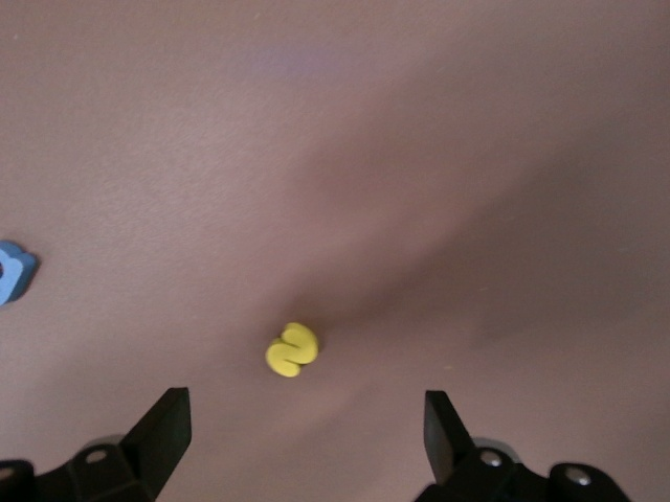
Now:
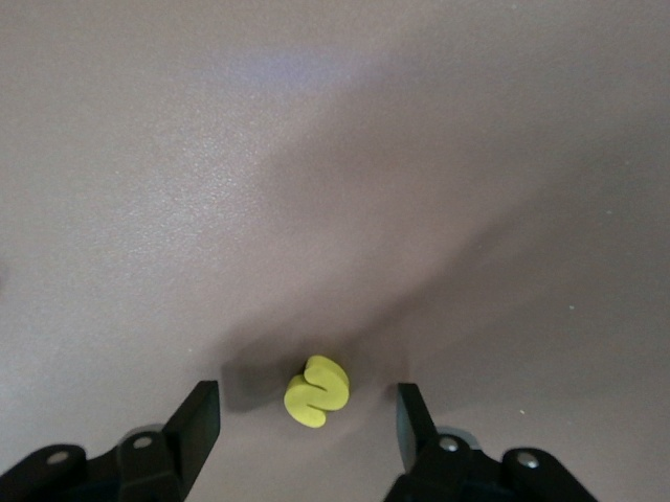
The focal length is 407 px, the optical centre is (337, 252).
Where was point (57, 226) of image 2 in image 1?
[89, 219]
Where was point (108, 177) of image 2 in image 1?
[132, 182]
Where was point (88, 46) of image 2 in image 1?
[120, 82]
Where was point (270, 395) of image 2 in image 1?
[255, 353]
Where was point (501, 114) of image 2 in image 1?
[431, 144]
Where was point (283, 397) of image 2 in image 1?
[265, 354]
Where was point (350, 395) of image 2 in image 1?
[319, 352]
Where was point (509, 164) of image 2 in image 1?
[436, 181]
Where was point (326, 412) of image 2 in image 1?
[299, 365]
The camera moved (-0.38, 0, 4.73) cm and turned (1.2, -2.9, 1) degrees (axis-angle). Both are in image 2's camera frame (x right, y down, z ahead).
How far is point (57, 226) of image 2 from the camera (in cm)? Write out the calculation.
Same point in image 1: (89, 219)
Lens distortion: small
With the camera's turn undone = (89, 219) rotated by (-1.2, 2.9, -1) degrees = (116, 232)
Disparity in x = 116 - 57 = 59 px
Pixels from centre = 116 - 337 = -221 px
Depth = (focal length * move right - pixels from centre * move ahead) / disparity = (407 * (-0.38) - (-221) * 4.73) / 59 = (-154.66 - (-1045.33)) / 59 = 890.67 / 59 = 15.1 cm
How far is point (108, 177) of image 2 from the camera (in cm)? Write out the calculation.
Same point in image 1: (132, 182)
Lens distortion: small
With the camera's turn undone = (132, 182) rotated by (-1.2, 2.9, -1) degrees = (157, 196)
Disparity in x = 157 - 108 = 49 px
Pixels from centre = 157 - 337 = -180 px
Depth = (focal length * move right - pixels from centre * move ahead) / disparity = (407 * (-0.38) - (-180) * 4.73) / 49 = (-154.66 - (-851.4)) / 49 = 696.74 / 49 = 14.2 cm
